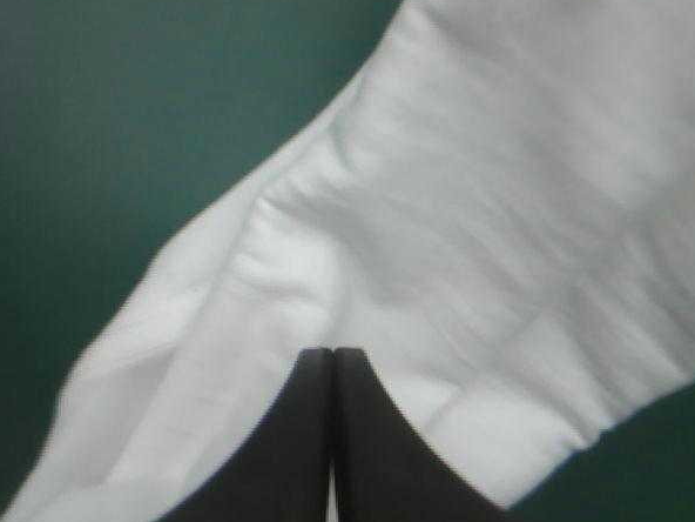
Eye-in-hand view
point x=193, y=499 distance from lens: 2.7 inches
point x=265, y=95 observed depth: 6.7 inches
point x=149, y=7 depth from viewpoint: 6.4 inches
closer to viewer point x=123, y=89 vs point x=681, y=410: Point x=123, y=89
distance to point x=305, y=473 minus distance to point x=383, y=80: -3.7 inches
